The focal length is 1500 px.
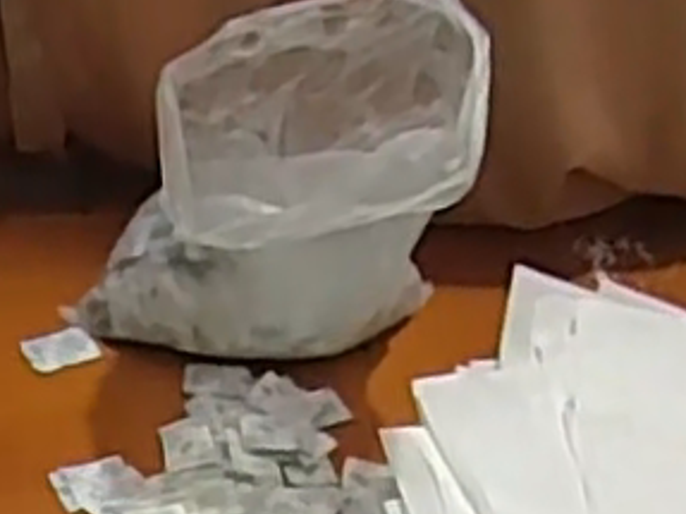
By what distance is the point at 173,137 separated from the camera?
2.420ft

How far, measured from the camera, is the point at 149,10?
0.930m

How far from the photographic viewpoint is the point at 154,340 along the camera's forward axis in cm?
88.4

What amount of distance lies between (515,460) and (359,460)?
87mm

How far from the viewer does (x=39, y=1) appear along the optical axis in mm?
907

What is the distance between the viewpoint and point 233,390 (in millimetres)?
874

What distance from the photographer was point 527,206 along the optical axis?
99.4cm

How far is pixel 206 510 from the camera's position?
777 millimetres

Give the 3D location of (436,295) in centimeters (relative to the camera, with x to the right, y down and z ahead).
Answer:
(5.9, 2.5, 97.0)

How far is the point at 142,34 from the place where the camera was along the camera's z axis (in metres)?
0.940

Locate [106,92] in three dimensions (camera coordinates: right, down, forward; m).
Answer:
(-0.152, -0.105, 0.968)

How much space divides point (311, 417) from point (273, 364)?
0.056m

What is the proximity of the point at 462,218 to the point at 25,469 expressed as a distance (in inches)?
14.18

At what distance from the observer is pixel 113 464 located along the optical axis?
0.812m

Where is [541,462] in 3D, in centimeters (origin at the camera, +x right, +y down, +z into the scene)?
(10.8, 11.2, 81.8)
